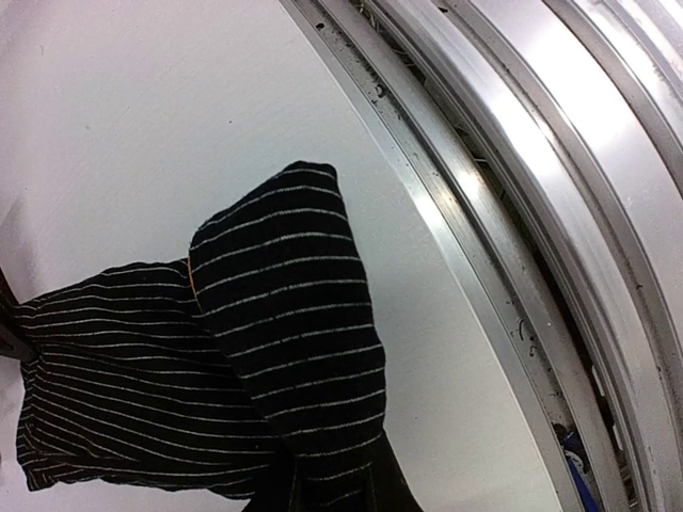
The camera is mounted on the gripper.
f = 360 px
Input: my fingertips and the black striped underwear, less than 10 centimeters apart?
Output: Yes.
